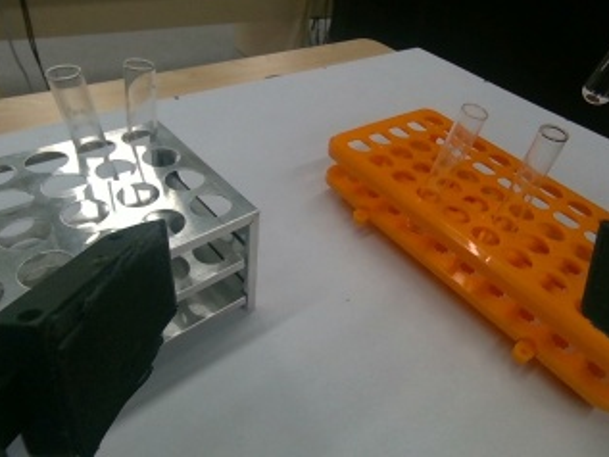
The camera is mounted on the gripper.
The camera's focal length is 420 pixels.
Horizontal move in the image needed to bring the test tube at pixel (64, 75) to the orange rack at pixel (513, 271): right.
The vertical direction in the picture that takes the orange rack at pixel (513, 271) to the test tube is up.
